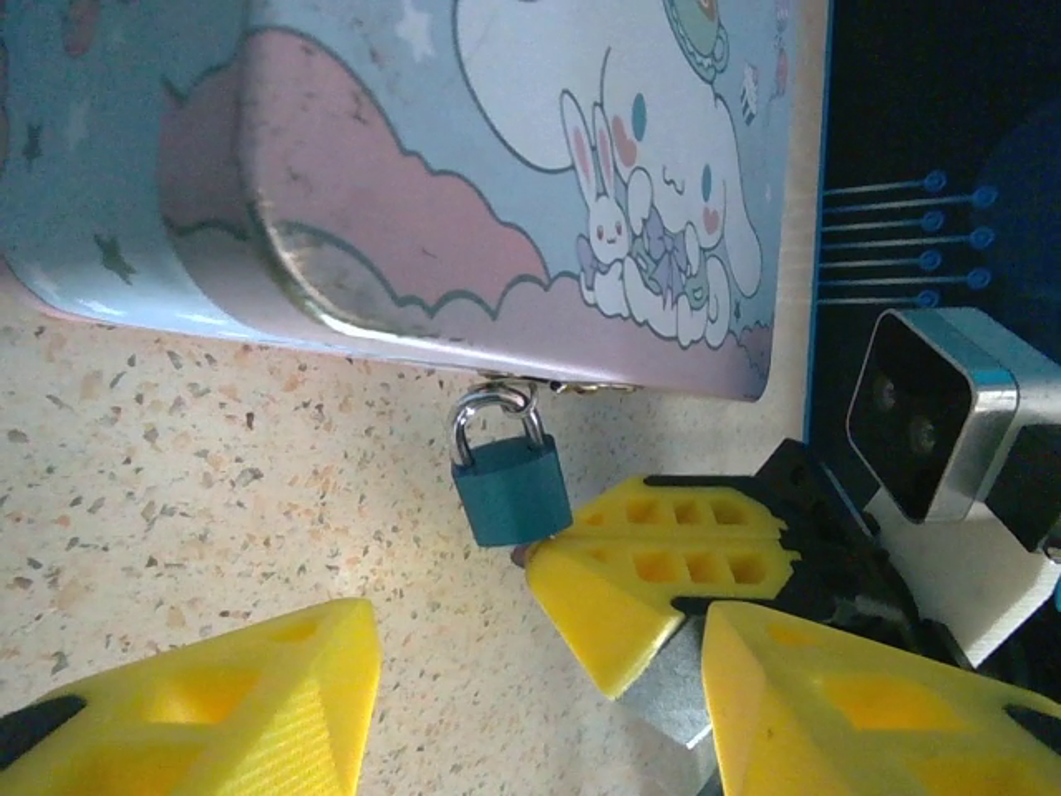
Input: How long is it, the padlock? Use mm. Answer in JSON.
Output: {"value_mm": 38}
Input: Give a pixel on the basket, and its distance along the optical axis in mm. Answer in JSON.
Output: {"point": null, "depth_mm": null}
